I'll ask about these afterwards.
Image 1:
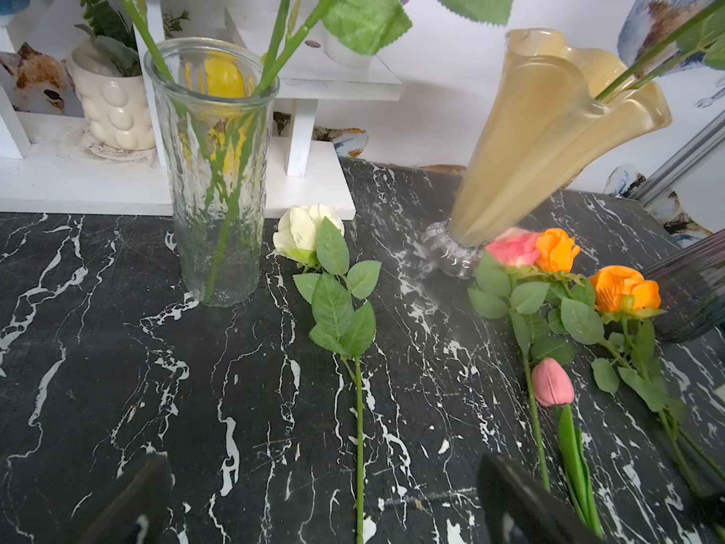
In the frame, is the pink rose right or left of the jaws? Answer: right
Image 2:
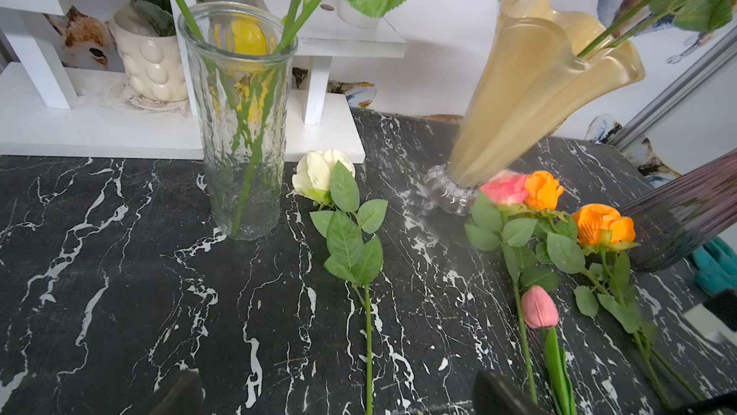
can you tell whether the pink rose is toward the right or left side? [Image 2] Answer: right
